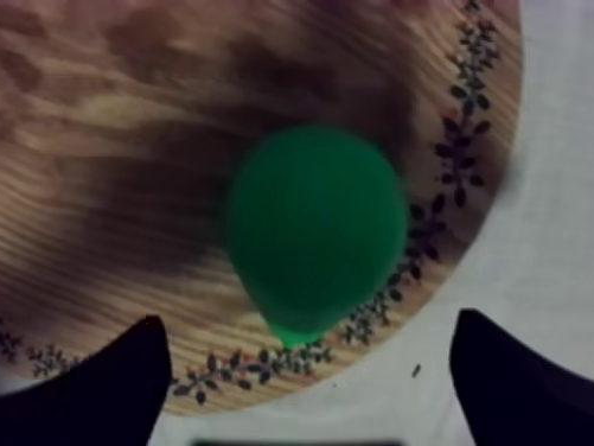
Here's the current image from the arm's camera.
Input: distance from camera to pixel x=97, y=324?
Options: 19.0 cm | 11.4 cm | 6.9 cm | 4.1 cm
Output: 19.0 cm
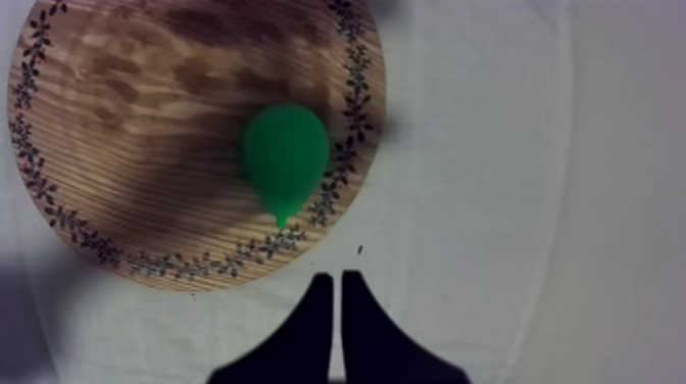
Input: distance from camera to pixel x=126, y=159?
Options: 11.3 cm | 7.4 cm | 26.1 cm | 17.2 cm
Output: 26.1 cm
